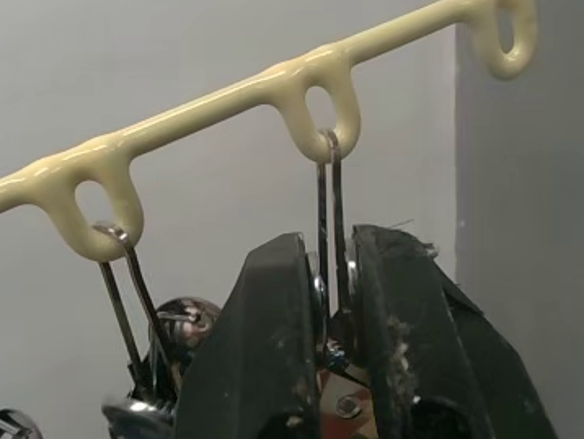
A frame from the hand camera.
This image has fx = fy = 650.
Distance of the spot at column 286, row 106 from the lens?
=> It's about 4.6 inches away.
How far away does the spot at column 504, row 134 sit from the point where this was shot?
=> Around 28.2 inches.
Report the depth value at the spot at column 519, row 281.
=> The camera is 30.1 inches from the spot at column 519, row 281.
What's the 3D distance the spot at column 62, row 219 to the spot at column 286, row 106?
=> I get 1.7 inches.
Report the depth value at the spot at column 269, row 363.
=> It's roughly 2.8 inches from the lens.
